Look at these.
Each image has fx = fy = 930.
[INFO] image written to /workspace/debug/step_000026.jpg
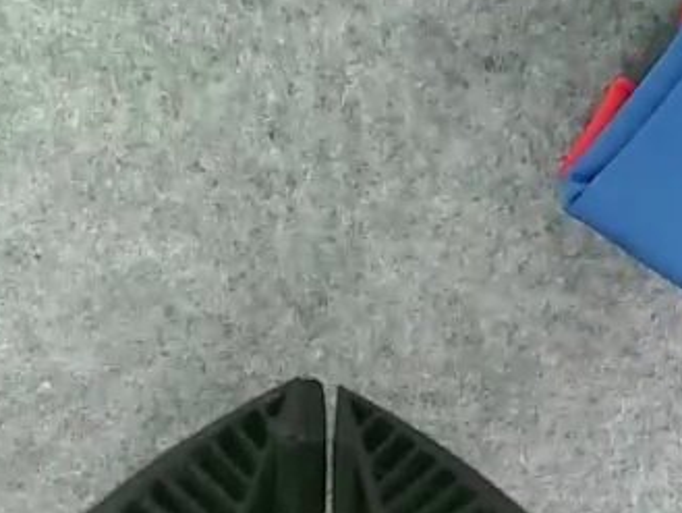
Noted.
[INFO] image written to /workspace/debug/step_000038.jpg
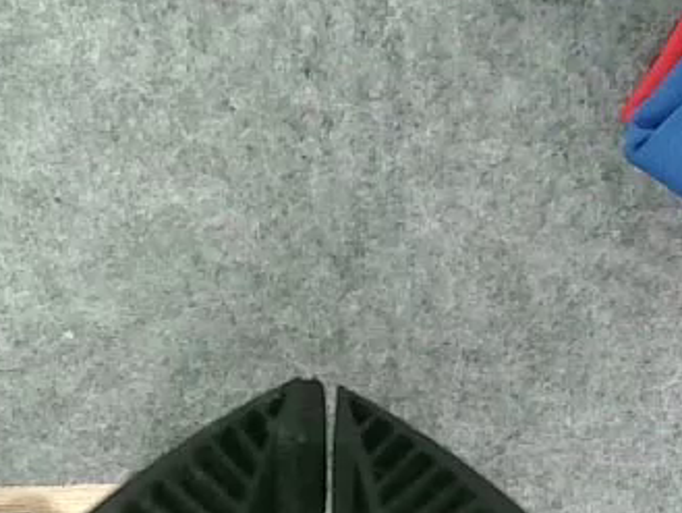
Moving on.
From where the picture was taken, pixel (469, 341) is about 23.2 centimeters away.
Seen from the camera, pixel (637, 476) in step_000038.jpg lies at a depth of 24.2 centimeters.
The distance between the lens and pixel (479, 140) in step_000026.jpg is 23.3 centimeters.
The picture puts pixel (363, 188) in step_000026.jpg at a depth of 23.6 centimeters.
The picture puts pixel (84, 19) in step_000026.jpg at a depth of 22.4 centimeters.
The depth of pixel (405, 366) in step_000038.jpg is 23.5 centimeters.
